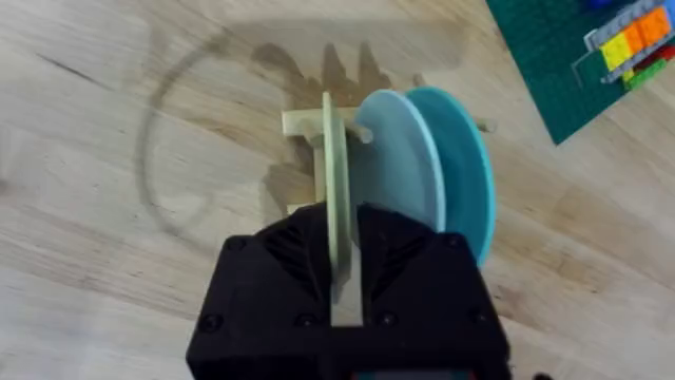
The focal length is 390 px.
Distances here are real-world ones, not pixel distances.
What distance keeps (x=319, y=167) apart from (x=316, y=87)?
54 millimetres

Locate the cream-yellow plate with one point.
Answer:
[334, 181]

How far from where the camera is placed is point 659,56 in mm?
294

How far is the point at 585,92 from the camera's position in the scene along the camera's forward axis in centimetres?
30.1

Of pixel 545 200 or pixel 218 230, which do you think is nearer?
pixel 218 230

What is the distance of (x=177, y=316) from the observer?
28.2 centimetres

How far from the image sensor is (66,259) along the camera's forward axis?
0.26 metres

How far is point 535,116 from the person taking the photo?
0.987ft

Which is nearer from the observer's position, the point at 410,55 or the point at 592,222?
the point at 410,55

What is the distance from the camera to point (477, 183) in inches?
7.64

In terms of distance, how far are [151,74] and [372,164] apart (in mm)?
146

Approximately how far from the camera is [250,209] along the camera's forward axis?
27.2 cm

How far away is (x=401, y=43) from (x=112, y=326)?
0.28 meters

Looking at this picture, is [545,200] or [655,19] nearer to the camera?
[655,19]

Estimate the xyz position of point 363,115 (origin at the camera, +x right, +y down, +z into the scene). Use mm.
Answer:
(13, -41, 231)

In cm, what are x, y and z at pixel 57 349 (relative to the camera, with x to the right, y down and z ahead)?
(-19.9, 11.6, 27.0)

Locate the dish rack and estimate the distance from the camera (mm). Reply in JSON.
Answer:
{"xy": [306, 125], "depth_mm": 247}

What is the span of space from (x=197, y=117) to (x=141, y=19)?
0.208ft

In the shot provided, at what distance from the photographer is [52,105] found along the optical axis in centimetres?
22.9
